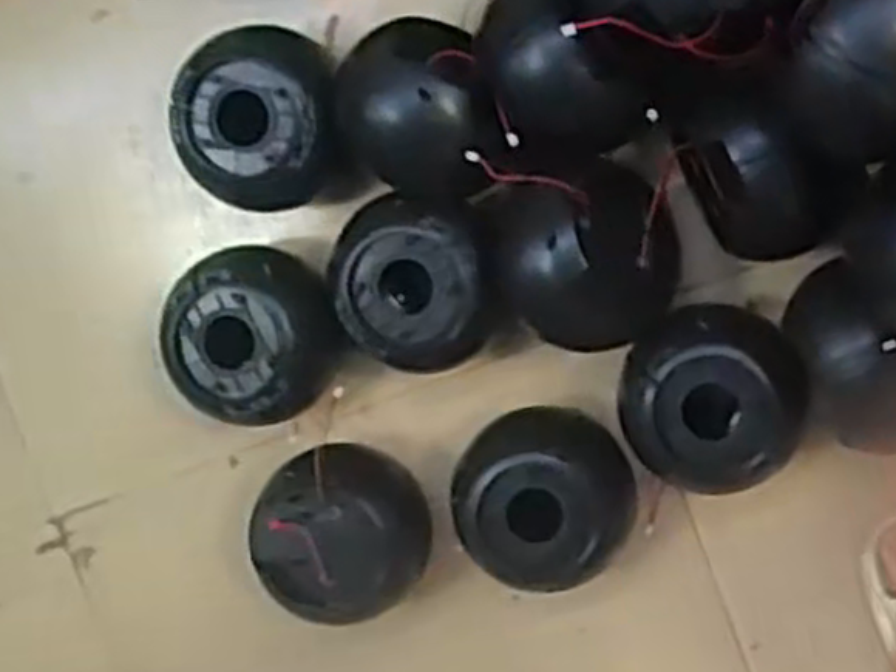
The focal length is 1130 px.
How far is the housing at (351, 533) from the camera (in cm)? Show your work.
Endpoints: (247, 533), (432, 533)
Physical size ~ 14.0 cm
Size in the image = 432 - 247 = 185 px
Depth = focal length * physical size / size in the image = 1130 * 14.0 / 185 = 85.5 cm
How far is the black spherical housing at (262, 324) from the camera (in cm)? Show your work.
Endpoints: (158, 337), (344, 337)
Physical size ~ 13.9 cm
Size in the image = 344 - 158 = 186 px
Depth = focal length * physical size / size in the image = 1130 * 13.9 / 186 = 84.4 cm
